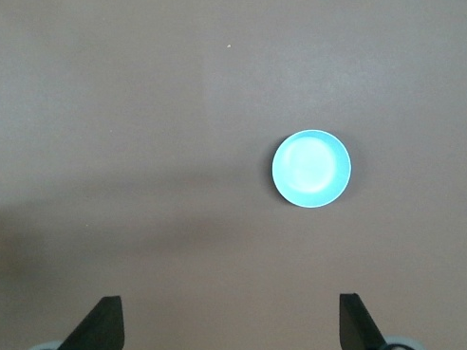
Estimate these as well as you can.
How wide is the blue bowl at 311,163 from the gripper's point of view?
4.8 inches
